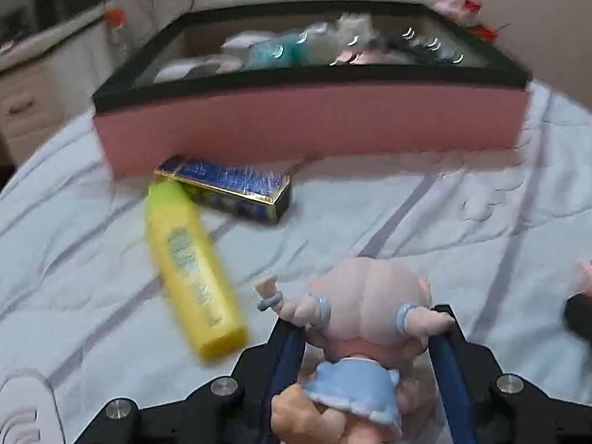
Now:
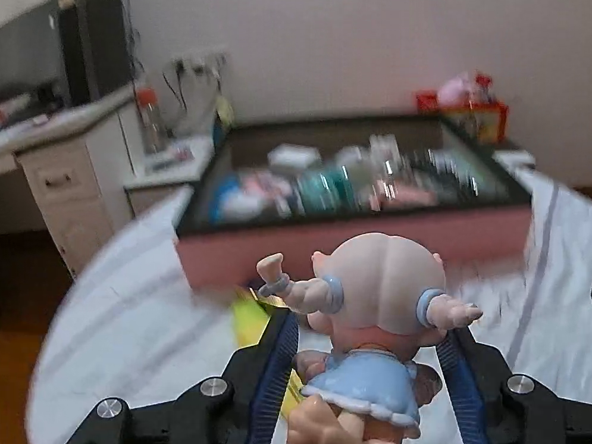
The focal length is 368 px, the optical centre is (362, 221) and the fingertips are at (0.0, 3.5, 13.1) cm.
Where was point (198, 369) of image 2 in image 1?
[96, 268]
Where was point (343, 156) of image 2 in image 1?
[306, 29]
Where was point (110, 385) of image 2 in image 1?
[5, 296]
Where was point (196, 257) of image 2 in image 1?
[118, 135]
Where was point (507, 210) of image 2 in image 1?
[498, 92]
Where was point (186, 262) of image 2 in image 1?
[107, 142]
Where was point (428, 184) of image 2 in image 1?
[402, 57]
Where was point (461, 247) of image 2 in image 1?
[442, 130]
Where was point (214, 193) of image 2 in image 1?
[152, 70]
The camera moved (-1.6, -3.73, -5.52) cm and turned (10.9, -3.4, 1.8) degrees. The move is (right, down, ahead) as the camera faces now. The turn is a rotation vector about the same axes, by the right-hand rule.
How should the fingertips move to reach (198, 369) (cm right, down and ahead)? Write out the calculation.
In image 1: (96, 268)
Lens distortion: too large to triangulate
Depth by eye: about 19.4 cm
Right of the camera: about -10.0 cm
Down from the camera: about 9.0 cm
From the fingertips = (right, down, depth) - fingertips = (-10.0, 9.0, 19.4) - (0.0, 3.5, 13.1) = (-10.0, 5.5, 6.3) cm
Is that point where the fingertips would close? no
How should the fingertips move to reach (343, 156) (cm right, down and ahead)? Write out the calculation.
In image 1: (306, 29)
Lens distortion: too large to triangulate
Depth by eye: about 35.0 cm
Right of the camera = (x - centre x) * depth / focal length = (343 - 362) * 35.0 / 368 = -1.8 cm
Down from the camera = (y - centre y) * depth / focal length = (156 - 221) * 35.0 / 368 = -6.2 cm
From the fingertips = (right, down, depth) - fingertips = (-1.8, -6.2, 35.0) - (0.0, 3.5, 13.1) = (-1.8, -9.7, 21.9) cm
Is that point where the fingertips would close? no
